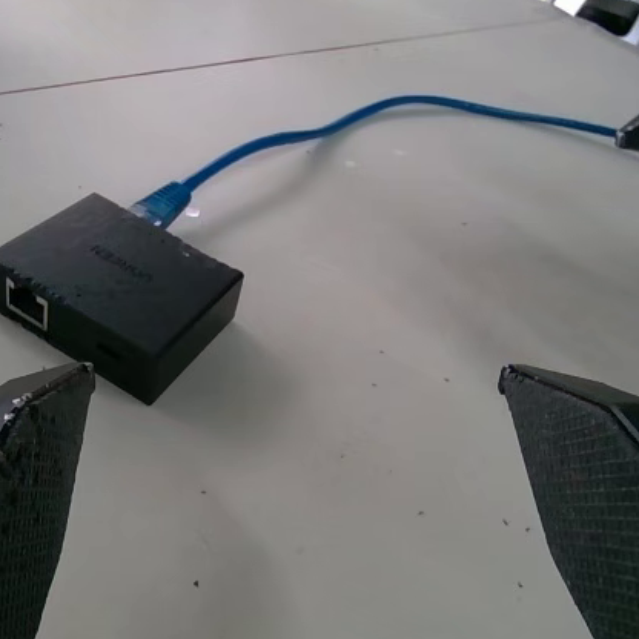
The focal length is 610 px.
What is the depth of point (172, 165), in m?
0.245
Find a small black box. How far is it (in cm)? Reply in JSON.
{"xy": [111, 288], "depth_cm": 16.0}
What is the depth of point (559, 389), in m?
0.085
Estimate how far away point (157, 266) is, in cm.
17.1
